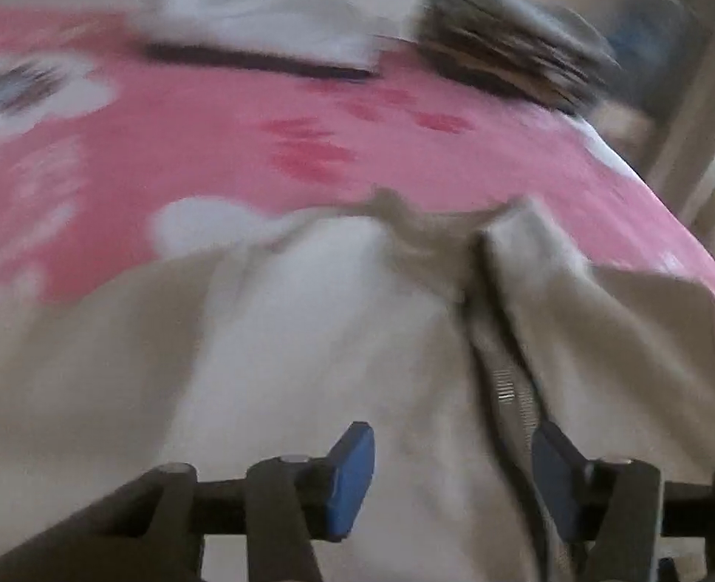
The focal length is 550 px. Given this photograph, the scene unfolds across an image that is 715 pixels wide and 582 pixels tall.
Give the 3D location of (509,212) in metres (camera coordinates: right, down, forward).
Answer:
(0.113, -0.059, 0.400)

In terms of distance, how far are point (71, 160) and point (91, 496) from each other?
0.304 meters

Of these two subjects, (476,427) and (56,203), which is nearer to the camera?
(476,427)

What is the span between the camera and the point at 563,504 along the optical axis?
9.9 cm

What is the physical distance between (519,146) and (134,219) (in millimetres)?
443

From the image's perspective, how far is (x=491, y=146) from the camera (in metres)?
0.596

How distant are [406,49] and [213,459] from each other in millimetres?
737

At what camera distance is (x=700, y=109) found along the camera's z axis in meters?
1.398

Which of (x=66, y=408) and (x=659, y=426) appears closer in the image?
(x=66, y=408)

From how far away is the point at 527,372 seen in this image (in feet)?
1.115

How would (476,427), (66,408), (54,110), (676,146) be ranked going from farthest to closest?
(676,146) → (54,110) → (476,427) → (66,408)

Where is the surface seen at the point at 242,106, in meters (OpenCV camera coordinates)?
(-0.123, -0.188, 0.540)

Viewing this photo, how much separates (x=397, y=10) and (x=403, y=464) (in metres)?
1.516

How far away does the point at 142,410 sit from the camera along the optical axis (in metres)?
0.239

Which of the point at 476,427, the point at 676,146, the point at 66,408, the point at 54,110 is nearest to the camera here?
the point at 66,408

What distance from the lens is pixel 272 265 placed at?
0.971ft

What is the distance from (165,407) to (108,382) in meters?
0.032

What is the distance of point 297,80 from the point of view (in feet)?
2.035

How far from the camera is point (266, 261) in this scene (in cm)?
29.7

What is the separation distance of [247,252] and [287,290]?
3.2 cm

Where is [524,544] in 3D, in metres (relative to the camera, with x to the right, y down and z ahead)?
(0.081, 0.129, 0.250)

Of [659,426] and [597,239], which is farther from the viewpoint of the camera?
[597,239]

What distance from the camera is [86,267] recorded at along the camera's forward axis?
32.5cm
